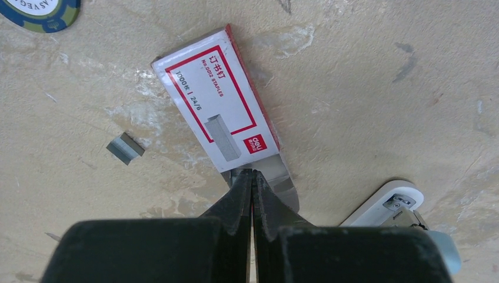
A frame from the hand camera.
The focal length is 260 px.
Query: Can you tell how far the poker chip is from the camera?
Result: About 110mm
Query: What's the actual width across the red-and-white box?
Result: About 37mm
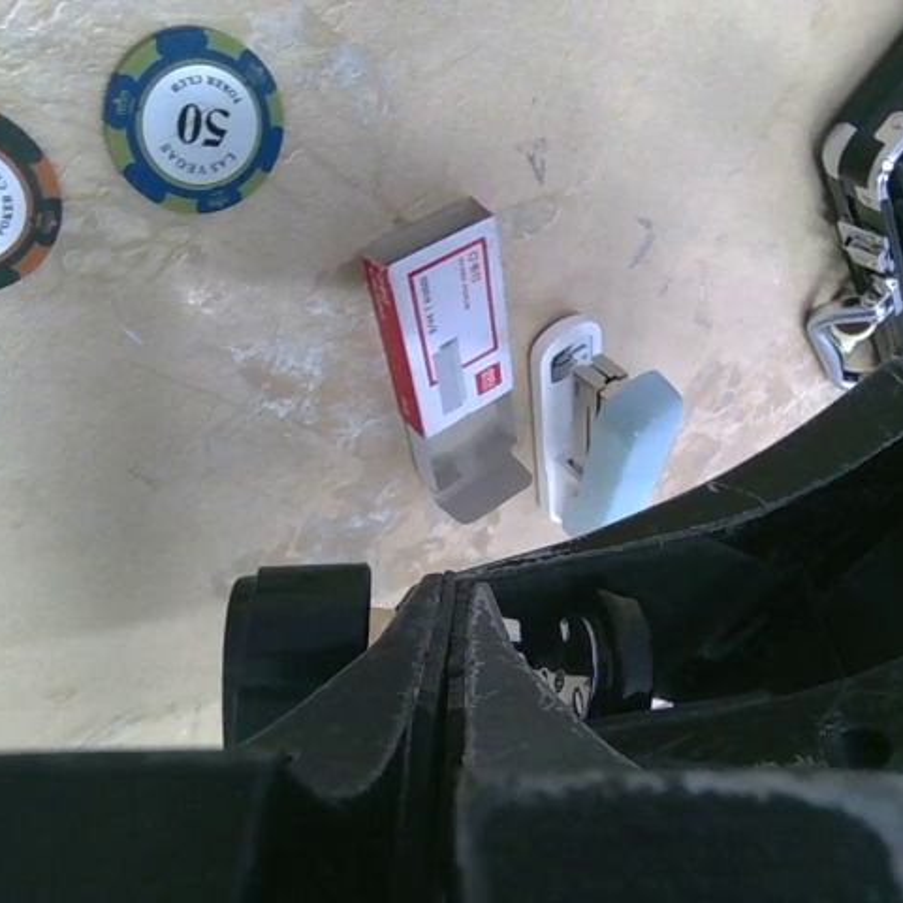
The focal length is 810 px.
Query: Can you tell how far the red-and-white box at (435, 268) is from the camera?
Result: About 227mm
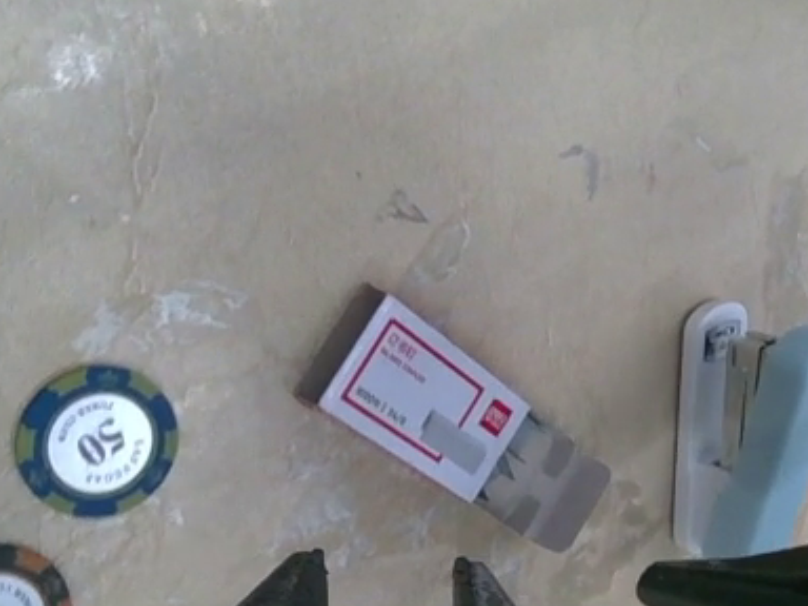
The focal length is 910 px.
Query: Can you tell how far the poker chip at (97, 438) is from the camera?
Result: About 225mm
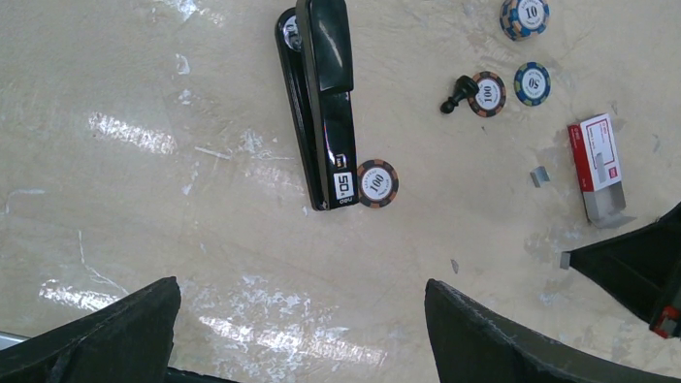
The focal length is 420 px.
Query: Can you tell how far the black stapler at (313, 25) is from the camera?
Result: About 252mm
